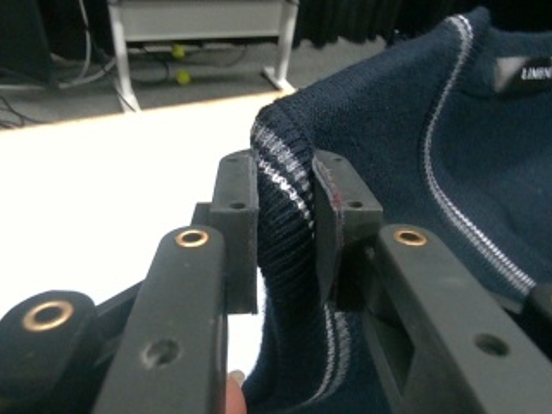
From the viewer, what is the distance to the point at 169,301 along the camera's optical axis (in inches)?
2.38

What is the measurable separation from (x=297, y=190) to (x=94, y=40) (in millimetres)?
1657

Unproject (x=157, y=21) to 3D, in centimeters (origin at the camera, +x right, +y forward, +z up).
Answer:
(-47.5, 147.7, 74.4)

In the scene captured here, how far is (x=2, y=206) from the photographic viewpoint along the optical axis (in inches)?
10.46

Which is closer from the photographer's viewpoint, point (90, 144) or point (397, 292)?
point (397, 292)

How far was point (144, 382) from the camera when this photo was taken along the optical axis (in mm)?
47

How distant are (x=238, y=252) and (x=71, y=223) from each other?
0.742ft

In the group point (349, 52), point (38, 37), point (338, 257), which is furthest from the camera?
point (349, 52)

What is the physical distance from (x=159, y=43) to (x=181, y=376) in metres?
1.917

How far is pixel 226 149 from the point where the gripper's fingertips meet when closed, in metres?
0.260

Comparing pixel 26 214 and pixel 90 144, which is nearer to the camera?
pixel 26 214

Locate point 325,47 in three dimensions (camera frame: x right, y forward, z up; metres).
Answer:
(0.309, 2.382, 1.011)

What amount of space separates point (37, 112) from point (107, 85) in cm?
33.1

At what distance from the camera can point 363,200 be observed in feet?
0.296

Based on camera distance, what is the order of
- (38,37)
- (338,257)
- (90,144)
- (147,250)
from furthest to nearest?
1. (38,37)
2. (90,144)
3. (147,250)
4. (338,257)

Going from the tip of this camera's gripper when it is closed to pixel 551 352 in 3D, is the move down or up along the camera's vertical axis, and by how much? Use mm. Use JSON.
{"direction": "down", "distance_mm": 28}

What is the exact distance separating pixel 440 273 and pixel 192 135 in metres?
0.340

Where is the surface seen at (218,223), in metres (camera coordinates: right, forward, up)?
(-0.013, 0.086, -0.004)

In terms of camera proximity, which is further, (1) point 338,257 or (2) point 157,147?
(2) point 157,147

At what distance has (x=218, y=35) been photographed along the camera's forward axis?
5.338 feet

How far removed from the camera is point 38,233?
0.834ft

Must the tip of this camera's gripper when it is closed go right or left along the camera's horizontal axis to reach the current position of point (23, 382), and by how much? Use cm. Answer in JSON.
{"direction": "left", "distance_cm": 3.4}

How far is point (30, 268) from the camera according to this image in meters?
0.235

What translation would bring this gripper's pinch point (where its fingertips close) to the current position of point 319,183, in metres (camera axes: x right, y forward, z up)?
(0.012, -0.006, 0.002)

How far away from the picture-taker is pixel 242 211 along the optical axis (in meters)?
0.086

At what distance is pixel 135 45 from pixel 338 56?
48.99 inches

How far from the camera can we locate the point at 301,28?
7.212ft
